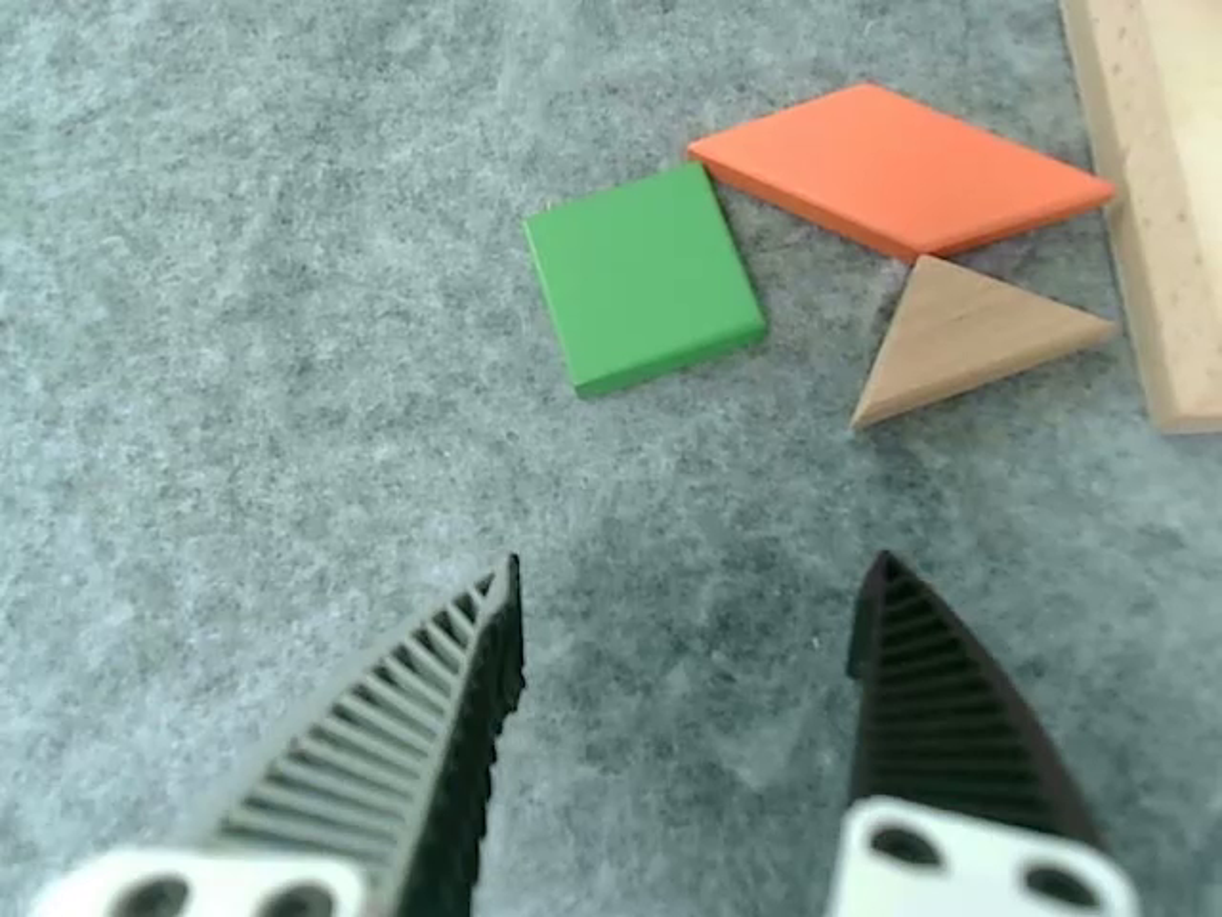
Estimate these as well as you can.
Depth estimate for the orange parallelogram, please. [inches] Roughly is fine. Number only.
6

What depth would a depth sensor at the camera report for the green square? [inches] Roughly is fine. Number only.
6

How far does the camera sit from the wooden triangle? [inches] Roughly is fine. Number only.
5

